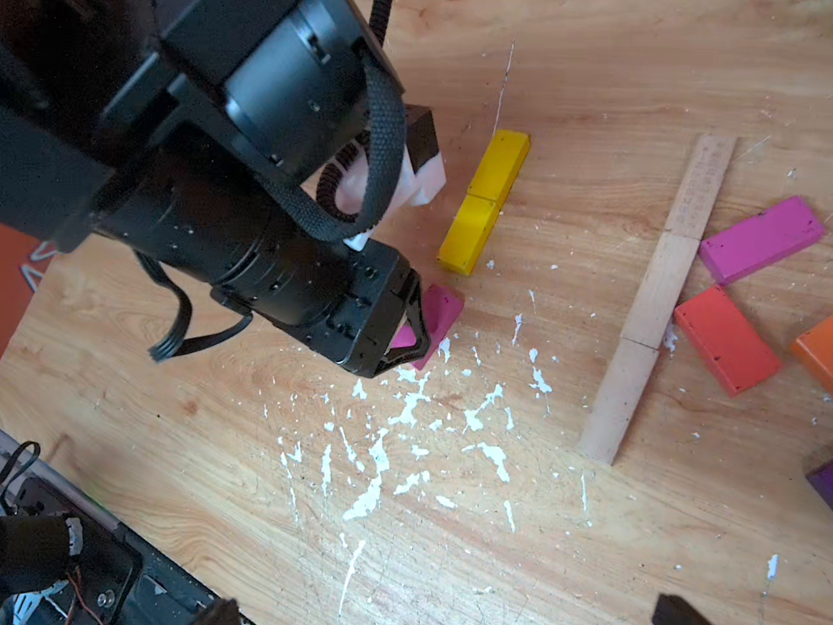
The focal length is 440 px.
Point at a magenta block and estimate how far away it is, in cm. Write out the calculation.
Location: (786, 228)
Edge pixels: (750, 218), (772, 263)
Apparent size = √((772 − 750)² + (263 − 218)²) = 50 px
True size ≈ 3.1 cm
Depth = focal length × true size / apparent size = 440 × 3.1 / 50 = 27.3 cm
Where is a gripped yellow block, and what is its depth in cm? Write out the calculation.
Location: (510, 143)
Edge pixels: (484, 198), (516, 132)
Apparent size = √((516 − 484)² + (198 − 132)²) = 73 px
True size ≈ 5.9 cm
Depth = focal length × true size / apparent size = 440 × 5.9 / 73 = 35.6 cm
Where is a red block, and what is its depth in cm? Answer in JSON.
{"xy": [738, 357], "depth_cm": 26.6}
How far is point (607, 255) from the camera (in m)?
0.33
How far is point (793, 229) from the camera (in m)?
0.27
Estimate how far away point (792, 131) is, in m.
0.30
